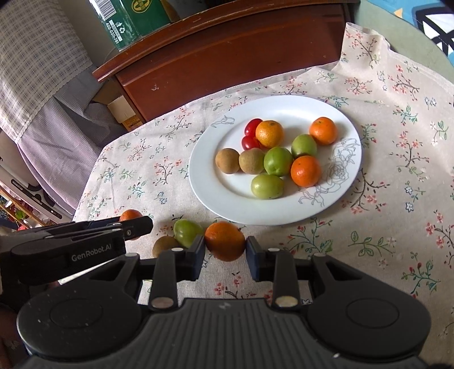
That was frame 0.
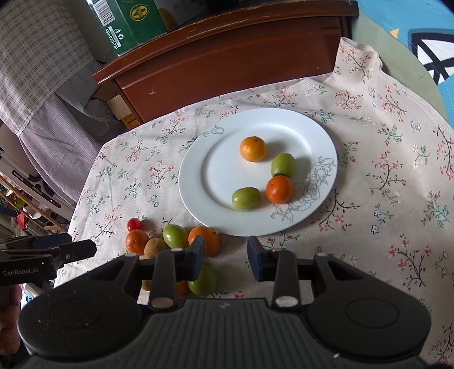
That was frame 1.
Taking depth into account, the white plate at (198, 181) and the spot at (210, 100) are 19.3 cm apart.
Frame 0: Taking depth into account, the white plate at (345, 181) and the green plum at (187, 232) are 15.5 cm apart.
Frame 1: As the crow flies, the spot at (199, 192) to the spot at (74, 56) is 60.0 cm.
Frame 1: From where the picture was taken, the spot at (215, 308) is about 5.5 cm away.
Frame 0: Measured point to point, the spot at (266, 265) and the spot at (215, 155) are 18.8 cm apart.
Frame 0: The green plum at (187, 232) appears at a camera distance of 19.2 cm.
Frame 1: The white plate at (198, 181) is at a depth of 27.1 cm.
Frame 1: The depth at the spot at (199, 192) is 25.9 cm.
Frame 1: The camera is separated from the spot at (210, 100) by 37.7 cm.
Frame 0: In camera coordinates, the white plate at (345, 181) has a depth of 17.2 cm.
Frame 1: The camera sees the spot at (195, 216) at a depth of 23.7 cm.
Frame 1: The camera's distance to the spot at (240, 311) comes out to 5.3 cm.
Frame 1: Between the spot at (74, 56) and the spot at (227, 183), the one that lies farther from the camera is the spot at (74, 56).
